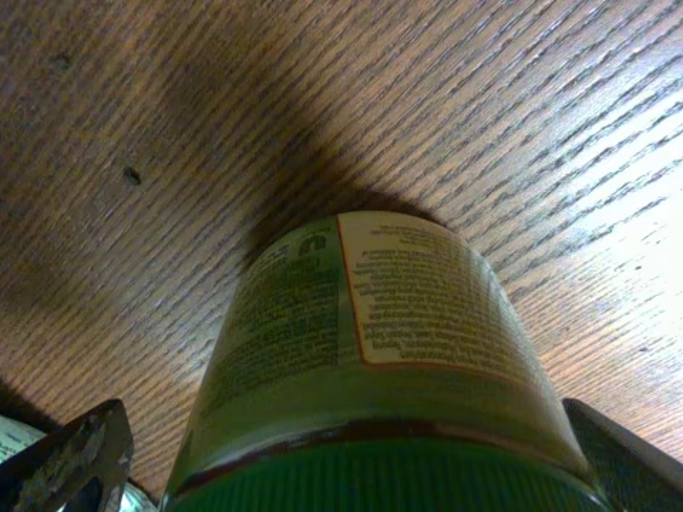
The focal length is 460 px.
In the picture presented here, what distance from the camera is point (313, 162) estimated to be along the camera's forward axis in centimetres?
10.0

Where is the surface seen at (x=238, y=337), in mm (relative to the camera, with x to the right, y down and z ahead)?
(-18, 14, 80)

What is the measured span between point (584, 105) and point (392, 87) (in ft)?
0.131

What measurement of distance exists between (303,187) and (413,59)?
35mm

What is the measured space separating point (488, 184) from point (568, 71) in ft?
0.088

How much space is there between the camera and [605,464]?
0.068 meters

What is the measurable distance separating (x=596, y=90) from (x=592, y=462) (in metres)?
0.071

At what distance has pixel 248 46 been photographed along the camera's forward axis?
0.291 feet

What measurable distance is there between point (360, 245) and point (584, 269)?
2.48 inches

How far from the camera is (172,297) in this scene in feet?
0.390

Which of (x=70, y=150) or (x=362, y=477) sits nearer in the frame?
(x=362, y=477)

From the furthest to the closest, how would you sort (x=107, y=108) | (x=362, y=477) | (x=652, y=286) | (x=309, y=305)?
(x=652, y=286) > (x=107, y=108) > (x=309, y=305) > (x=362, y=477)

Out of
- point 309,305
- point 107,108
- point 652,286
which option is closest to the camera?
point 309,305

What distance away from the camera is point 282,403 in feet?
0.192

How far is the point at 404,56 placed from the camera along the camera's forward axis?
8.9cm

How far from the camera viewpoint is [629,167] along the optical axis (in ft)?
0.329

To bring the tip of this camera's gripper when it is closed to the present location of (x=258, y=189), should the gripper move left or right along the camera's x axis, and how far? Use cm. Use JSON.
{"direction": "left", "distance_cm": 1.9}

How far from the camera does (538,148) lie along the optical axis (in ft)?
0.323

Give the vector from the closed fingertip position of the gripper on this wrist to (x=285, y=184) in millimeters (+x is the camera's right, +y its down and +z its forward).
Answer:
(-13, -50, 8)

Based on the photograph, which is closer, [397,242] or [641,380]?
[397,242]

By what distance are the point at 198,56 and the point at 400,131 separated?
0.043 m

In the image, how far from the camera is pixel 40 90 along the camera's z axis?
0.305 ft

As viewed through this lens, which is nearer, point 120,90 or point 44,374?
point 120,90

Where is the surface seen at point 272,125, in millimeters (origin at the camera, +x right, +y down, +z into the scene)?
(-14, -27, 96)

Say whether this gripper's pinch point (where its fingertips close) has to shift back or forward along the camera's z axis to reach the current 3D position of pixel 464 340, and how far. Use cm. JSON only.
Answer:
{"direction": "back", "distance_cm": 2.7}

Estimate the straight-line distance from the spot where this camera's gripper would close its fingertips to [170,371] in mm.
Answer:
62

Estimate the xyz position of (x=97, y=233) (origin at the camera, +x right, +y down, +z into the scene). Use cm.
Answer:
(-5.8, -0.5, 10.9)
